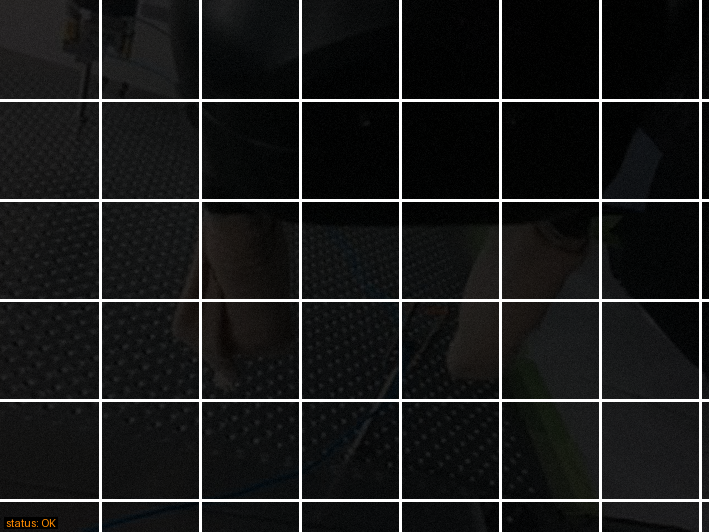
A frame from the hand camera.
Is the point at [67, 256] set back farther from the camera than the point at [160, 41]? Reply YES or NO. NO
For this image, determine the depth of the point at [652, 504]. 66.3 cm.
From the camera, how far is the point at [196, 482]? Looks like 49.8 cm.
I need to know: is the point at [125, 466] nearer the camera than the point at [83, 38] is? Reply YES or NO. YES
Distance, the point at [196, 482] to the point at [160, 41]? My estimate is 95.3 cm.
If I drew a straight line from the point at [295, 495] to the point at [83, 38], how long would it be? The distance is about 57.6 cm.
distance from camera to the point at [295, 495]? About 51.9 cm from the camera.
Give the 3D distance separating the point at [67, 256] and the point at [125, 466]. About 25.6 cm apart.
